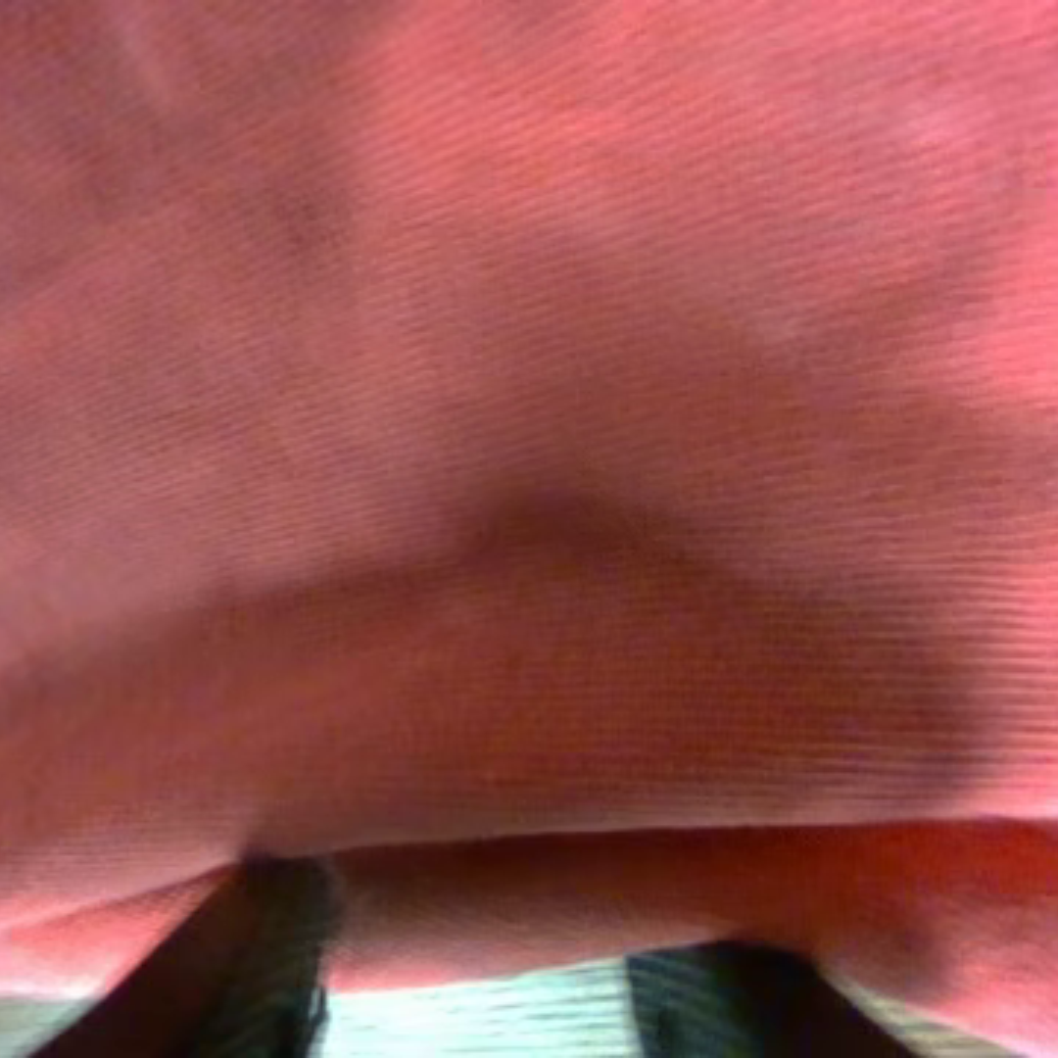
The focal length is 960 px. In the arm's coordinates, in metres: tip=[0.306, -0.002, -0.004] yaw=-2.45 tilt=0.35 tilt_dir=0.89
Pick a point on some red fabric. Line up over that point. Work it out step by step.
Red fabric: at (595, 456)
Where the gripper would land: (471, 875)
Gap right in the image ~ 0.009 m
Gap up in the image ~ 0.045 m
Image right, in the arm's axes = (cos(yaw), sin(yaw)) = (cos(-2.45), sin(-2.45)) = (-0.770, -0.638)
Image up, in the arm's axes = (-sin(yaw), cos(yaw)) = (0.638, -0.770)
Move = gap right * image right + gap up * image up = 0.009 * (-0.770, -0.638) + 0.045 * (0.638, -0.770) = (0.022, -0.040) m
New position = tip + move = (0.306, -0.002) + (0.022, -0.040) = (0.328, -0.042) m
Distance to move = sqrt(0.022**2 + (-0.040)**2) = 0.046 m
Already lined up (within 0.02 m)? 0.046 >= 0.02, so no
